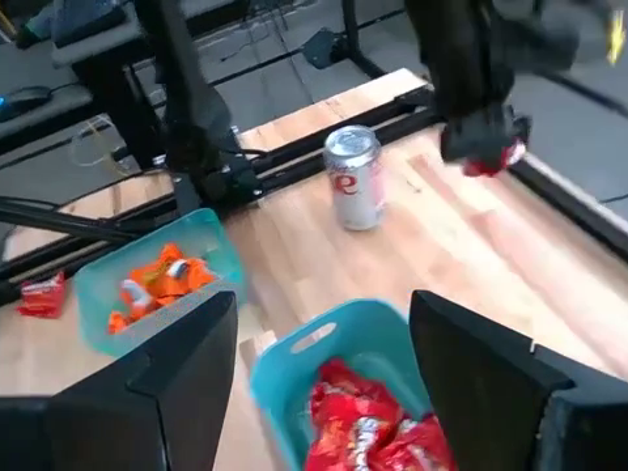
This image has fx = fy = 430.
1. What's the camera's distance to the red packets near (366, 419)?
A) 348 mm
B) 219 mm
A
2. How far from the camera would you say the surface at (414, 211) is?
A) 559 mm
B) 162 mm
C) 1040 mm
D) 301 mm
A
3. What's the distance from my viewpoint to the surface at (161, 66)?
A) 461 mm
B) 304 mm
A
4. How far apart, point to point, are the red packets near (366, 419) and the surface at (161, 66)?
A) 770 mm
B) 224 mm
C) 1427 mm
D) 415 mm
D
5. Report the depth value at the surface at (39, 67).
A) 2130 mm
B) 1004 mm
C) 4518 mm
B
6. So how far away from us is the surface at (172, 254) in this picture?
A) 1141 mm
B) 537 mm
B
